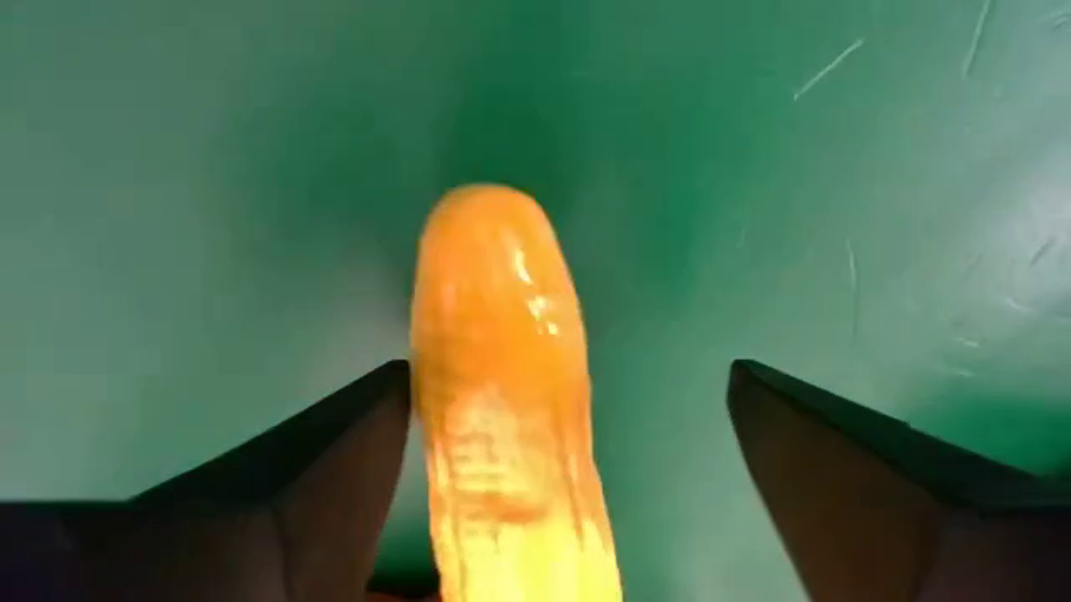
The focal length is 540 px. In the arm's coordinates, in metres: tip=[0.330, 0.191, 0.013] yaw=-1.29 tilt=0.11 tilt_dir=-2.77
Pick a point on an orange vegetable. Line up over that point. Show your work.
Orange vegetable: pixel (501, 385)
Spot straight below the gripper: (584, 391)
Offset right in the picture ≈ -0.016 m
Offset up in the picture ≈ 0.009 m
Picture right, in the arm's axes = (cos(yaw), sin(yaw)) = (cos(-1.29), sin(-1.29)) = (0.277, -0.961)
Picture up, in the arm's axes = (-sin(yaw), cos(yaw)) = (0.961, 0.277)
Move = offset right · picture right + offset up · picture up = -0.016 · (0.277, -0.961) + 0.009 · (0.961, 0.277) = (0.004, 0.018) m
New position = tip + move = (0.330, 0.191) + (0.004, 0.018) = (0.334, 0.209) m
Distance to move = √(0.004² + 0.018²) = 0.018 m
Lined up before moving (within 0.02 m)? 0.018 < 0.02, so yes
